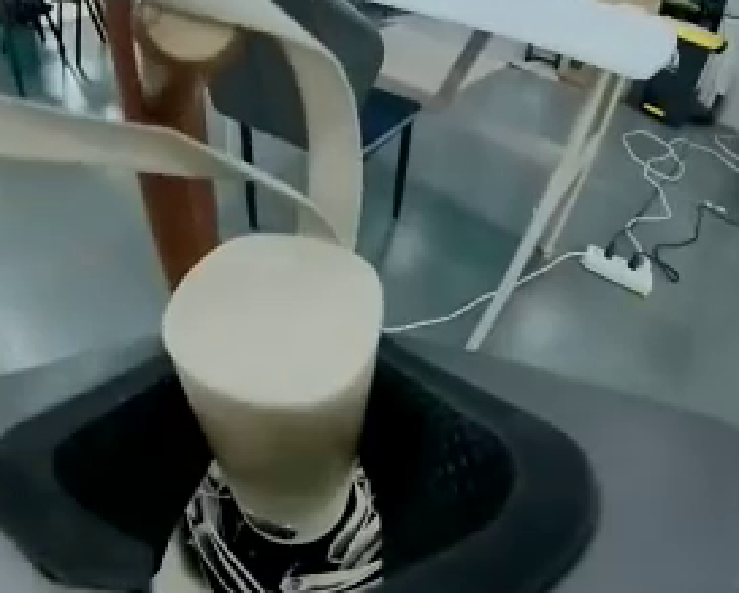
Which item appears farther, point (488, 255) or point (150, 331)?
point (488, 255)

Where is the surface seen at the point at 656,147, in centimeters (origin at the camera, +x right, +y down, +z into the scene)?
(153.4, -64.6, 189.3)

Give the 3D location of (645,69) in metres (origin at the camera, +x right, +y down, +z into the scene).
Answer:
(0.393, -0.269, 0.458)

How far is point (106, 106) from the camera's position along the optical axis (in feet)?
5.313

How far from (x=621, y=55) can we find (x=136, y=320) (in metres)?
1.155

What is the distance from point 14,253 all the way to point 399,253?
120.9cm

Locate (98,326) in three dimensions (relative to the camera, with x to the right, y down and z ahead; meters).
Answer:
(-0.675, 0.119, 0.942)

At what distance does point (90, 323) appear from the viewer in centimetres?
94.4

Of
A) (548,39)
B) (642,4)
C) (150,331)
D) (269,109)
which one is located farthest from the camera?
(642,4)

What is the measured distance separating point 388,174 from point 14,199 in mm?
1427

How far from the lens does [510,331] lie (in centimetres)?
112.4

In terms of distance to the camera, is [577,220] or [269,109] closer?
[269,109]

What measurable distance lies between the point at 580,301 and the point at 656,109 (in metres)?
1.745

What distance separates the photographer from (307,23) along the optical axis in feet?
1.684

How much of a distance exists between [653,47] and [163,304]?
120.7 cm

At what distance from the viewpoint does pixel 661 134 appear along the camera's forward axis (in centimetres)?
200.8

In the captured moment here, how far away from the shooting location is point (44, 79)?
1740 mm

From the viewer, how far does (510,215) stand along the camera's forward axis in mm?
1420

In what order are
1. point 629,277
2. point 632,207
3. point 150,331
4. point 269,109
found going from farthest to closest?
point 632,207
point 629,277
point 150,331
point 269,109

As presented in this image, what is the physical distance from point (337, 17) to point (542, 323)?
95.8 centimetres

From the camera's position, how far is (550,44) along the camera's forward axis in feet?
1.623

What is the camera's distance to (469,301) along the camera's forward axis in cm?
116.7

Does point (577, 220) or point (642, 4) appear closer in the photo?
point (577, 220)
